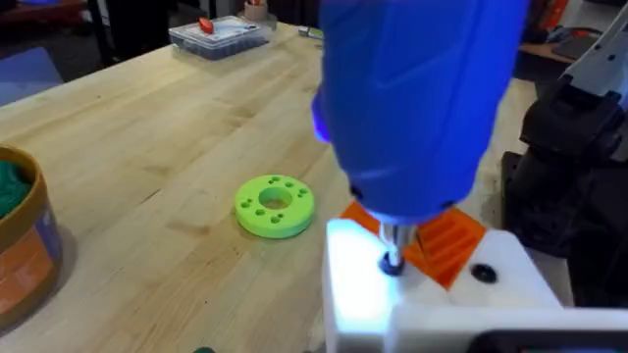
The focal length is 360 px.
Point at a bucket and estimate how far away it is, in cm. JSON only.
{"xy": [29, 231], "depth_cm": 25.5}
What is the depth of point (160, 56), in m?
0.732
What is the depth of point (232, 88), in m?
0.648
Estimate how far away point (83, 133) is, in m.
0.490
